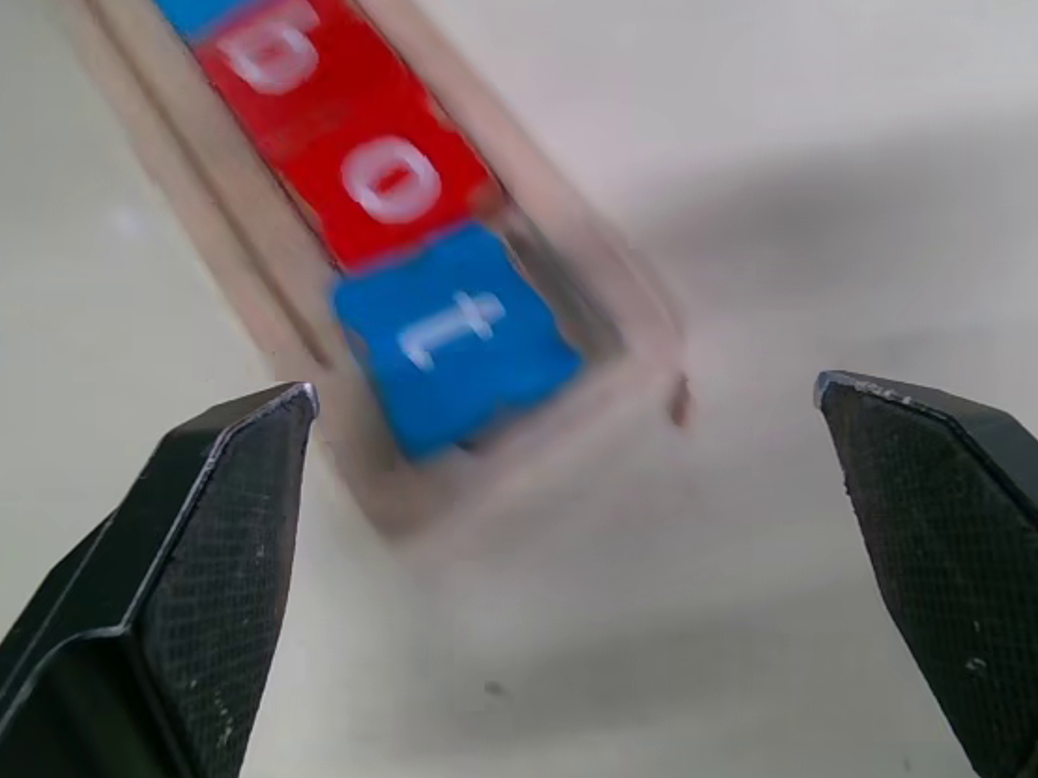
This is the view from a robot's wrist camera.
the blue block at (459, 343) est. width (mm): 31
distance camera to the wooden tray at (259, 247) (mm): 135
